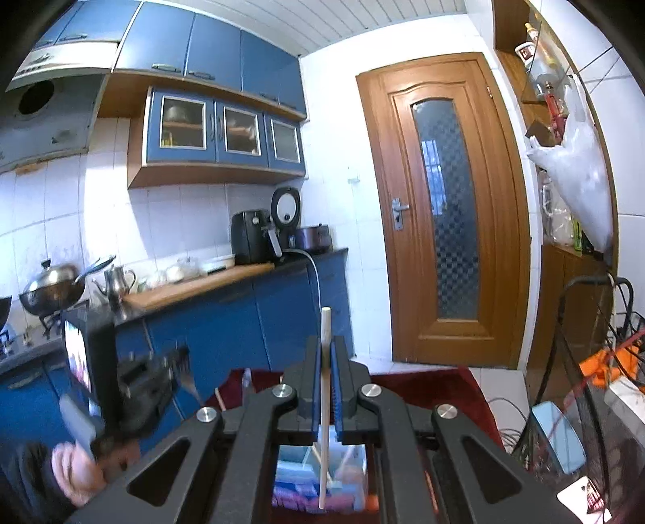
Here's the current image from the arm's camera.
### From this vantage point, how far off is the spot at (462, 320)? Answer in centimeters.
That's 127.2 cm.

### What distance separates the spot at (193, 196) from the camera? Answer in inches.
47.5 in.

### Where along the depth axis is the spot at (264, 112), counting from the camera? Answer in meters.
Approximately 1.219 m.

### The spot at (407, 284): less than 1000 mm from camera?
No

